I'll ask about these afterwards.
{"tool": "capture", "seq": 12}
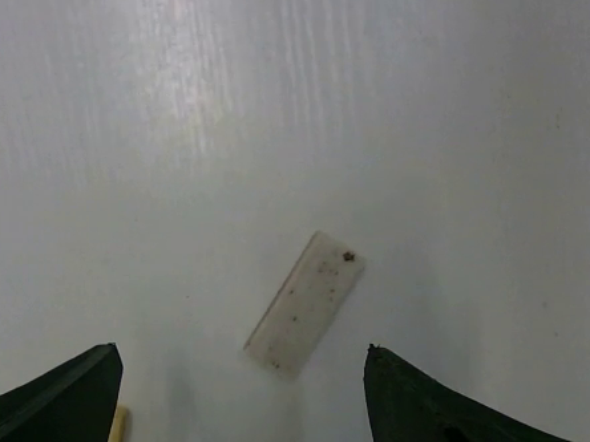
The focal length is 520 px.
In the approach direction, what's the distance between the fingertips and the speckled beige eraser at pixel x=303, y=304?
4 centimeters.
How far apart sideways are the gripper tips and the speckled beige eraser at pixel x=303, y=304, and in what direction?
2 centimeters right.
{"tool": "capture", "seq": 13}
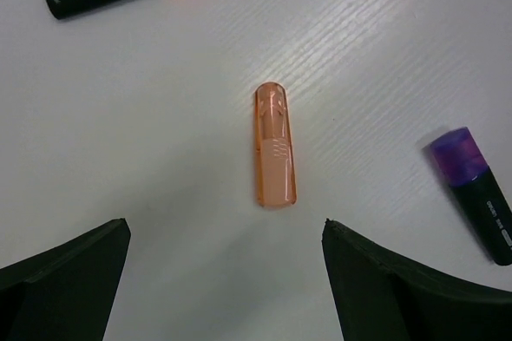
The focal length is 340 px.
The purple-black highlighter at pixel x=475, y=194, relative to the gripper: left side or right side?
Right.
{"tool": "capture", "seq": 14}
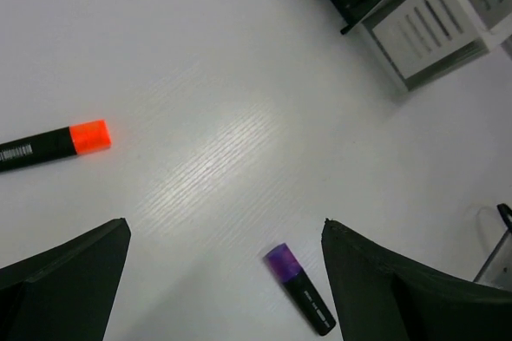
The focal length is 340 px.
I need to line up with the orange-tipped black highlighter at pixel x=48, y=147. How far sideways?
16 centimeters left.
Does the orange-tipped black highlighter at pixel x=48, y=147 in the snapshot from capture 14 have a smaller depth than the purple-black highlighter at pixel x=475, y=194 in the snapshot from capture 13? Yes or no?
No.
